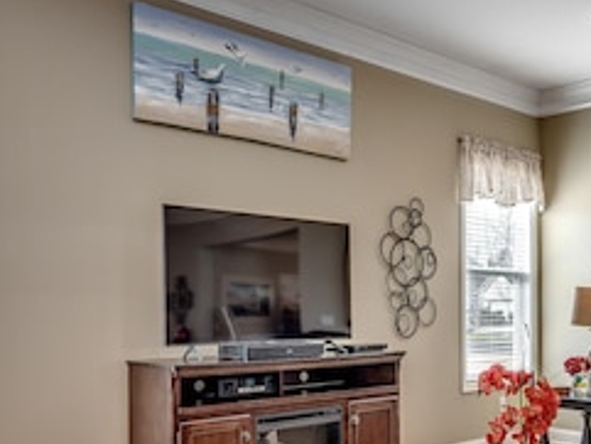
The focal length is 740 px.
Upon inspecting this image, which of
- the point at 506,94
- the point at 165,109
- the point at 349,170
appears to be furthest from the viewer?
the point at 506,94

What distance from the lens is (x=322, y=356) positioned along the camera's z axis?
3865mm

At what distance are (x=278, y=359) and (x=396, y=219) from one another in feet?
5.22

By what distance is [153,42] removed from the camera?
12.7 ft

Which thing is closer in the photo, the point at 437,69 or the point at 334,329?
the point at 334,329

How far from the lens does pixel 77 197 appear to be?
3.56 metres

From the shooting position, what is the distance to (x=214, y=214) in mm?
3892

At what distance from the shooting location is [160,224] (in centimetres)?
381

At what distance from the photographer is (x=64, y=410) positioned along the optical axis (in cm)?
342

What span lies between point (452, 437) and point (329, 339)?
4.72 feet

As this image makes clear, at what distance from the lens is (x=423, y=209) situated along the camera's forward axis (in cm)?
506

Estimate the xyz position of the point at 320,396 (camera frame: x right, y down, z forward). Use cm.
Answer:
(14, 91, 379)

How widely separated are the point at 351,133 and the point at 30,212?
205 cm

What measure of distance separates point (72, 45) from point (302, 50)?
138cm

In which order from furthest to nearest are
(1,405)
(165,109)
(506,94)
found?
(506,94) > (165,109) > (1,405)

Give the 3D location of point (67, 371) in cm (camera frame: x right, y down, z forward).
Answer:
(-103, 69, 344)

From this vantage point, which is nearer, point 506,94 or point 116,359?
point 116,359

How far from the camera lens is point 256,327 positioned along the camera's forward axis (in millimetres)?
3937

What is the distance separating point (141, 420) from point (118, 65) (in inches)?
67.4

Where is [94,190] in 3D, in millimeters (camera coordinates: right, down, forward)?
(-927, -134, 3621)

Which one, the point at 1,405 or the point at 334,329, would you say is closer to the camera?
the point at 1,405

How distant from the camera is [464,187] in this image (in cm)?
528

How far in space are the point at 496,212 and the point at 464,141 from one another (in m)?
0.68
